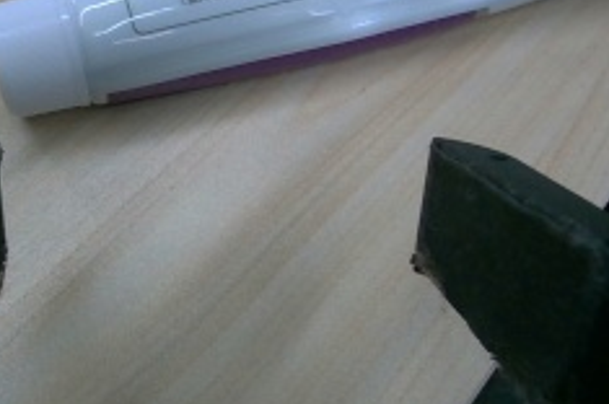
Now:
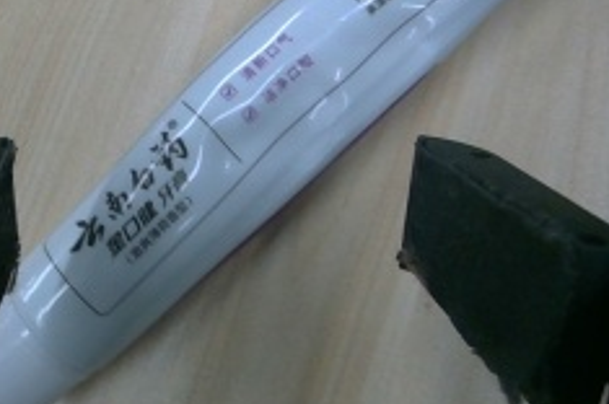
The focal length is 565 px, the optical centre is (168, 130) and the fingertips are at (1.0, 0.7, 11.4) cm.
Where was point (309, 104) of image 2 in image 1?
out of view
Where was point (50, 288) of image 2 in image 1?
out of view
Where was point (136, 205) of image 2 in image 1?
out of view
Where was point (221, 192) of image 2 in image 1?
out of view
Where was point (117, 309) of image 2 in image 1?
[156, 34]
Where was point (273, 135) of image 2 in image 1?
out of view
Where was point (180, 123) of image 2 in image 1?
out of view
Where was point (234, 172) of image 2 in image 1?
out of view
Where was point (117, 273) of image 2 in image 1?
[169, 6]
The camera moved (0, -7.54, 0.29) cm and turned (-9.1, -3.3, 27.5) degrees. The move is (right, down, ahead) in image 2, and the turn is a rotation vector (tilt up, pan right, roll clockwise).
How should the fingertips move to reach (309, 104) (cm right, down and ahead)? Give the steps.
In image 1: out of view, so can't triangulate
Depth ~ 12.5 cm
Right of the camera = (x - centre x) * depth / focal length = (309 - 168) * 12.5 / 565 = 3.1 cm
Down from the camera = (y - centre y) * depth / focal length = (104 - 130) * 12.5 / 565 = -0.6 cm
From the fingertips = (right, down, depth) - fingertips = (3.1, -0.6, 12.5) - (1.0, 0.7, 11.4) = (2.1, -1.3, 1.1) cm
Between the fingers? maybe
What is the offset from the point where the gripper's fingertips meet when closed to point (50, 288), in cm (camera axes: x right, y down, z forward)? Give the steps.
In image 1: out of view, so can't triangulate
Depth ~ 11.9 cm
Right of the camera = (x - centre x) * depth / focal length = (50 - 168) * 11.9 / 565 = -2.5 cm
Down from the camera = (y - centre y) * depth / focal length = (288 - 130) * 11.9 / 565 = 3.3 cm
From the fingertips = (right, down, depth) - fingertips = (-2.5, 3.3, 11.9) - (1.0, 0.7, 11.4) = (-3.5, 2.6, 0.5) cm
Between the fingers? no
